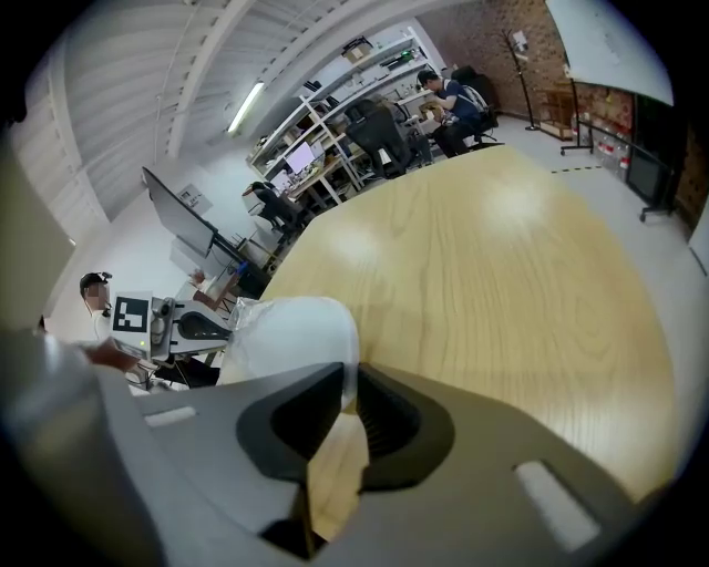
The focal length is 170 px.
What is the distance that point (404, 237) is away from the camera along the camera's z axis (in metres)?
0.23

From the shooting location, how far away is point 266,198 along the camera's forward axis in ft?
6.17

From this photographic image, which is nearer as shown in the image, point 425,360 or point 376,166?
point 425,360

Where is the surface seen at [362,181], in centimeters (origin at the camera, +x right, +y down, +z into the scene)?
(18.2, -194.9, 299.9)

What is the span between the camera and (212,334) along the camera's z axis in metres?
0.22

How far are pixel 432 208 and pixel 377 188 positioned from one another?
223 mm

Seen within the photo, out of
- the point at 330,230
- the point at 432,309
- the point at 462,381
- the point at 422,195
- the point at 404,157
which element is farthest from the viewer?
the point at 404,157

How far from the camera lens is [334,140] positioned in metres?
2.35

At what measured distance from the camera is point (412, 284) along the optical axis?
0.18 meters

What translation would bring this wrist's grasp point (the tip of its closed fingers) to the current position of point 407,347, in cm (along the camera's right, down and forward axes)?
(5.4, 0.6, 3.0)

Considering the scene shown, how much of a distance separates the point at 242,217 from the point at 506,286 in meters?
3.65

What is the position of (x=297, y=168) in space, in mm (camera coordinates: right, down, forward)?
(-1020, -2030, 2633)

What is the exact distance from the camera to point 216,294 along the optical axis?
985 mm

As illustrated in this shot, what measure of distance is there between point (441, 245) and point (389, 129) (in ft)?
5.77

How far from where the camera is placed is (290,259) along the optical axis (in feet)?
1.49

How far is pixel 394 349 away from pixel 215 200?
11.926ft

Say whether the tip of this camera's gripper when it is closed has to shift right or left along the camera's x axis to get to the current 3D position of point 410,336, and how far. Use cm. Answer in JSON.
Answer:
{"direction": "right", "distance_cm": 5.8}

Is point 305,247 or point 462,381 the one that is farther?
point 305,247

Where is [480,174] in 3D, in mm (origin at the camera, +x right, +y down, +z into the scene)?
(221, -185, 221)

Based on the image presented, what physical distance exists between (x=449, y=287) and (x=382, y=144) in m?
1.86

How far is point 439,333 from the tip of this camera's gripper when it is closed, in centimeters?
8.3

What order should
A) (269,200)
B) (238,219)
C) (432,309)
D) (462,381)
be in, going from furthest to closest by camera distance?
(238,219)
(269,200)
(432,309)
(462,381)

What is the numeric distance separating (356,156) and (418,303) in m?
3.15

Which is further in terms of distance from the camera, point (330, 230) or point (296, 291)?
point (330, 230)

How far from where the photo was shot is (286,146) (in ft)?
10.29

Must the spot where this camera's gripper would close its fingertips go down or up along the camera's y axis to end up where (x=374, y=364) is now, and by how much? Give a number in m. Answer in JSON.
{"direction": "down", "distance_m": 0.024}

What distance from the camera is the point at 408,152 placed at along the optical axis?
54.94 inches
